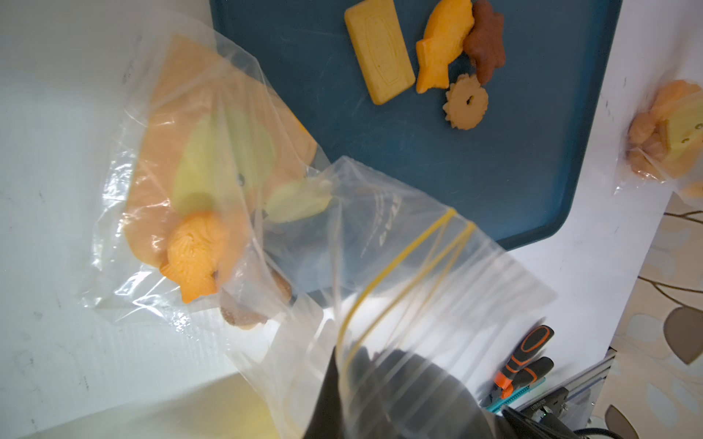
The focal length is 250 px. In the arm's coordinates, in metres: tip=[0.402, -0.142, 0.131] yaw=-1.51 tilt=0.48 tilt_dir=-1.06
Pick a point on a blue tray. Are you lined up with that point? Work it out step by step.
Blue tray: at (501, 169)
Where the gripper would land: (290, 252)
Offset right in the image: about 0.217 m
Offset up in the image: about 0.053 m
Image right, in the arm's axes = (cos(yaw), sin(yaw)) = (cos(-1.51), sin(-1.51)) = (0.061, -0.998)
Image up, in the arm's axes = (-sin(yaw), cos(yaw)) = (0.998, 0.061)
Move = offset right * image right + offset up * image up = 0.217 * (0.061, -0.998) + 0.053 * (0.998, 0.061) = (0.066, -0.213) m
New position = tip + move = (0.402, -0.142) + (0.066, -0.213) = (0.468, -0.355) m
Distance to move = sqrt(0.066^2 + (-0.213)^2) = 0.223 m
Lined up (within 0.02 m)? 0.223 >= 0.02, so no
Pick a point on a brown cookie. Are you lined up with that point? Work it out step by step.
Brown cookie: at (484, 48)
Where the gripper would land: (290, 252)
Offset right in the image: about 0.151 m
Offset up in the image: about 0.143 m
Image right, in the arm's axes = (cos(yaw), sin(yaw)) = (cos(-1.51), sin(-1.51)) = (0.061, -0.998)
Image up, in the arm's axes = (-sin(yaw), cos(yaw)) = (0.998, 0.061)
Move = offset right * image right + offset up * image up = 0.151 * (0.061, -0.998) + 0.143 * (0.998, 0.061) = (0.152, -0.142) m
New position = tip + move = (0.402, -0.142) + (0.152, -0.142) = (0.554, -0.284) m
Distance to move = sqrt(0.152^2 + (-0.142)^2) = 0.208 m
Lined up (within 0.02 m)? 0.208 >= 0.02, so no
